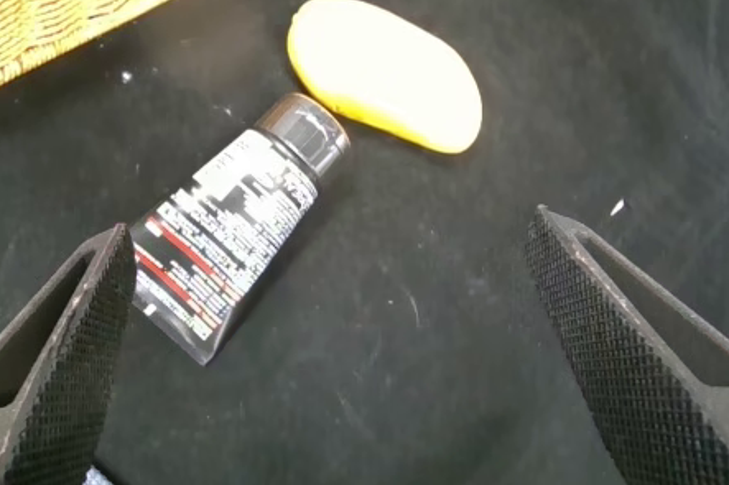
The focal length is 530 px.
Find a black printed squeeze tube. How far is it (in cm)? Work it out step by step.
Location: (211, 235)
Edges: (154, 321), (302, 95)
Size in pixels = sqrt((302 - 154)^2 + (321 - 95)^2) = 270 px
True size: about 13.0 cm
Depth = focal length * true size / size in pixels = 530 * 13.0 / 270 = 25.5 cm
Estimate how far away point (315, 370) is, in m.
0.265
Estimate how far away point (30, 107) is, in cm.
26.6
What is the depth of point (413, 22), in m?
0.350
